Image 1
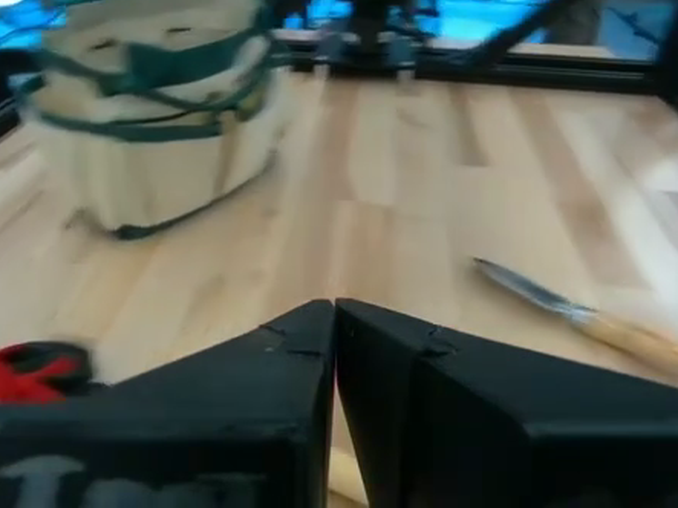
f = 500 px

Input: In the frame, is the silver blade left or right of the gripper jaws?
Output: right
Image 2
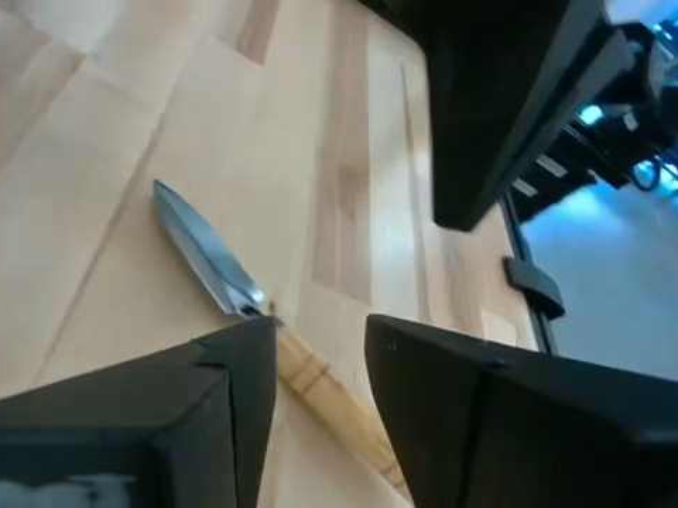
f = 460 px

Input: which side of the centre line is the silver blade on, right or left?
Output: left
